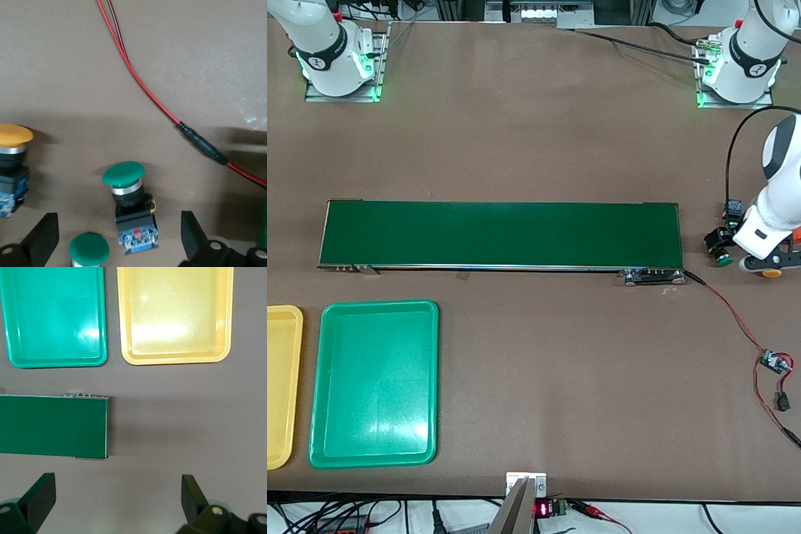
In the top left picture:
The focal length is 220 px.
Q: How far is the green button at (x=131, y=208) from where the fingertips are in inches? Round it.
A: 1
